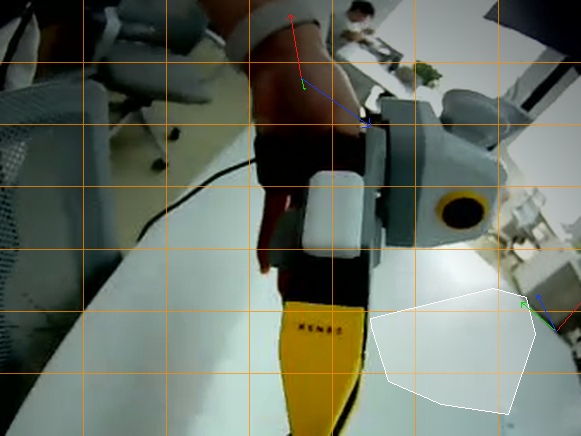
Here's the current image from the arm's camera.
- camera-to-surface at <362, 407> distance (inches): 13.2
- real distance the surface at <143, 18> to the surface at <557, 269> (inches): 161.7
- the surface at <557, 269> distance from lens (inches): 121.3
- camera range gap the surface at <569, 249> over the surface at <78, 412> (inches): 117.3
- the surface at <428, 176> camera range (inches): 6.6
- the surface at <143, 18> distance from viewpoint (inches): 60.2
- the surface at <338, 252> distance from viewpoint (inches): 5.0
